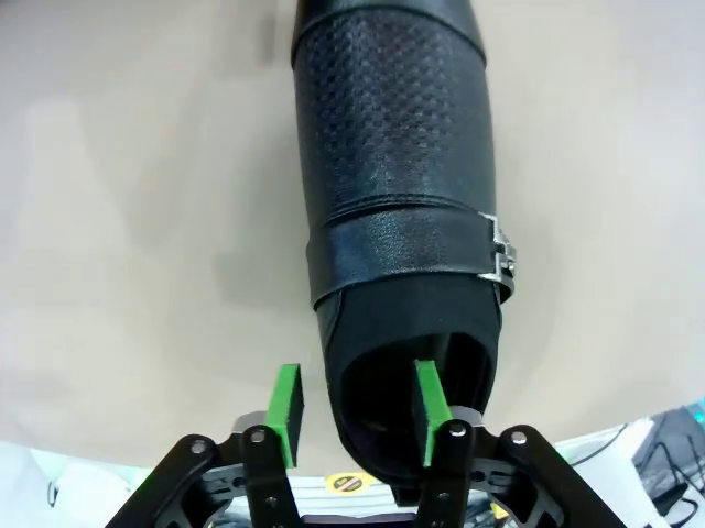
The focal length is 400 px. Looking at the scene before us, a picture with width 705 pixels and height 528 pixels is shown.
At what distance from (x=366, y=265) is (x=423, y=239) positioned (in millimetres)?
19

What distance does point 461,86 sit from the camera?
0.127 m

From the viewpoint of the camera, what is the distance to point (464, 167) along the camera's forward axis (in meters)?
0.126

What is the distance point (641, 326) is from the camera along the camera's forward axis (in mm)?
261

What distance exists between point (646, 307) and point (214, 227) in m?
0.311

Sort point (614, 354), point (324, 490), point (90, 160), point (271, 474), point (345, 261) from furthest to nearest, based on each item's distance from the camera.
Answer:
point (324, 490), point (614, 354), point (90, 160), point (345, 261), point (271, 474)

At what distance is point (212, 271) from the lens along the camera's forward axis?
0.208 meters

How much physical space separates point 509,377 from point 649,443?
262.0 centimetres

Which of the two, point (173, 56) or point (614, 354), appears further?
point (614, 354)

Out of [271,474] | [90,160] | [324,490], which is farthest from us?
[324,490]

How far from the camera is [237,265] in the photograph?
0.684 ft

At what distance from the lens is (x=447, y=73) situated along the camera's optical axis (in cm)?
12.4

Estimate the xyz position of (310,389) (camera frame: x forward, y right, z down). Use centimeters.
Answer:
(25.2, -2.7, 7.7)

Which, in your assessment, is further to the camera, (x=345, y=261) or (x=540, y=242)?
(x=540, y=242)

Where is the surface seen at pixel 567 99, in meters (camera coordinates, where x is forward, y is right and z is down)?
(0.182, 0.118, -0.094)

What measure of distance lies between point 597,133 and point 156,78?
0.779ft

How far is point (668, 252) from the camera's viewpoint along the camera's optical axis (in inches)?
9.18

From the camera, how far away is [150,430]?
0.260m

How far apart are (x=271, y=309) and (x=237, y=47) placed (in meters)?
0.140

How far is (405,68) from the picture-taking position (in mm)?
120

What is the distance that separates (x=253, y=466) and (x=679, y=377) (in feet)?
1.403

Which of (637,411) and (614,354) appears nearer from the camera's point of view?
(614,354)

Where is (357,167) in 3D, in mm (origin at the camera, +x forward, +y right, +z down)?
(123, 2, -33)
